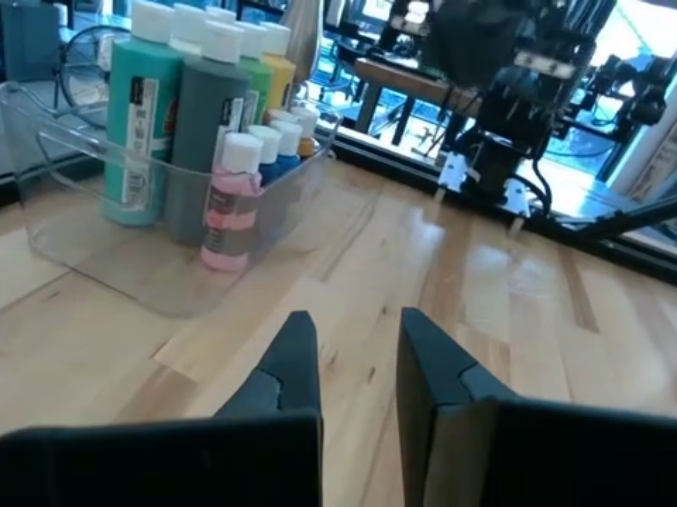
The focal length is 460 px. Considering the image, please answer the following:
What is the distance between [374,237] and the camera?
480 millimetres

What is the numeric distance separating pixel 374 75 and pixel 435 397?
1.880m

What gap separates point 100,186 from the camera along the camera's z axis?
256mm

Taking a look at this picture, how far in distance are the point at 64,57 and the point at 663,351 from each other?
3.373 meters

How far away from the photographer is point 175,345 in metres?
0.272

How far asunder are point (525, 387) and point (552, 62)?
252 mm

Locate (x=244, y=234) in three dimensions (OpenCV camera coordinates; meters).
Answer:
(-0.066, -0.013, 0.314)

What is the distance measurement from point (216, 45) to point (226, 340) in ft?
0.658

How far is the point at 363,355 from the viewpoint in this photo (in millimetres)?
316

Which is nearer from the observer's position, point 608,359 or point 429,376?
point 429,376

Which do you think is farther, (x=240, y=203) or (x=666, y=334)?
(x=666, y=334)

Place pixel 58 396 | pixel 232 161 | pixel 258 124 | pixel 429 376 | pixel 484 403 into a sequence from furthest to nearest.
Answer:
pixel 258 124, pixel 232 161, pixel 58 396, pixel 429 376, pixel 484 403

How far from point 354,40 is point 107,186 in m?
3.455

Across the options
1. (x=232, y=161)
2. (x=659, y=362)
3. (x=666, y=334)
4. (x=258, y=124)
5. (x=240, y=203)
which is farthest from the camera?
(x=666, y=334)

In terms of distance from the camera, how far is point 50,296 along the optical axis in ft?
0.902

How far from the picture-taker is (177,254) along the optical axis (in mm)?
273

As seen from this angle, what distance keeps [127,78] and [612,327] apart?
1.573 feet

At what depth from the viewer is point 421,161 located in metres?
0.724

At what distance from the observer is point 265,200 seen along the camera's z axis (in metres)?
0.317

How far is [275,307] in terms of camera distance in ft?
1.090

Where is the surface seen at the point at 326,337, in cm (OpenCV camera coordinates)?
(-0.9, 5.9, 31.9)

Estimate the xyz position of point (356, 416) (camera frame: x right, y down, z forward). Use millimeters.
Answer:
(10, 95, 268)

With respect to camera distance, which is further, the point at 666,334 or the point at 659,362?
the point at 666,334
